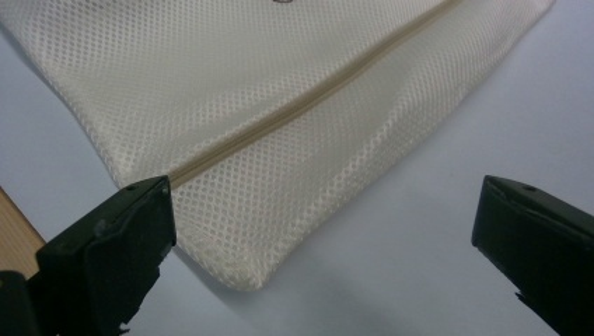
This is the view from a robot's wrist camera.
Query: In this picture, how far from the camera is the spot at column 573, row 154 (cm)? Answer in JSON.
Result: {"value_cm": 20.9}
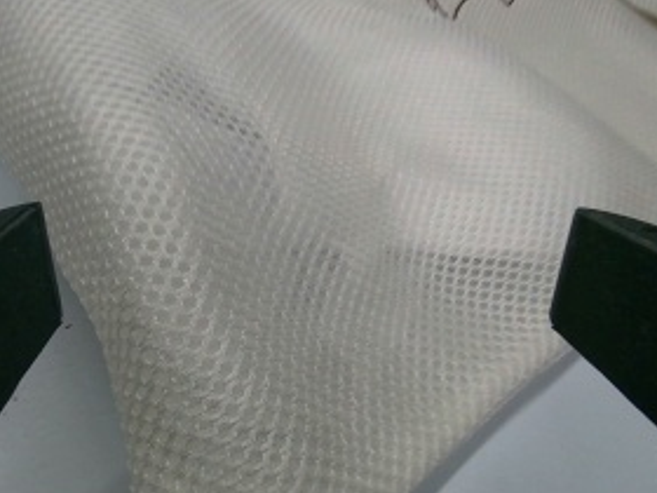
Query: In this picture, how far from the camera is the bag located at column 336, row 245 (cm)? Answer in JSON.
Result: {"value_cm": 16.9}
